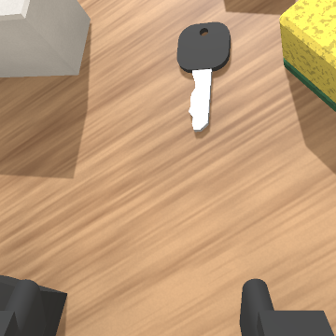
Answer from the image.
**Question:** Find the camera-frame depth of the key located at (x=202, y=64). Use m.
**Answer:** 0.189 metres.

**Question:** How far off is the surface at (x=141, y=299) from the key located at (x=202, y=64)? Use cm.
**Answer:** 10.1 centimetres.

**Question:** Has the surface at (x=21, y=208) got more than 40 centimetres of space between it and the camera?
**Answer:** Nope.

